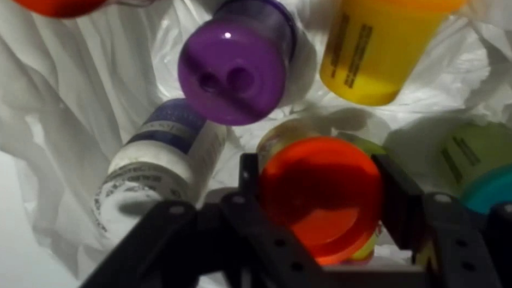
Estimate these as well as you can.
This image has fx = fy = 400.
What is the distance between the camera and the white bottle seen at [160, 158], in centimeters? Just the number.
17.8
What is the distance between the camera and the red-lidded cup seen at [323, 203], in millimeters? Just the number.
153
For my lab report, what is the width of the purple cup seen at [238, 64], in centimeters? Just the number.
4.4
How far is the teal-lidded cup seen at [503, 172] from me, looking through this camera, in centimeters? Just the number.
16.4
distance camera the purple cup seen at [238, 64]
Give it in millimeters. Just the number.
156
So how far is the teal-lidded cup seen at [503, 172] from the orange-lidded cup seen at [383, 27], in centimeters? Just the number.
7.9
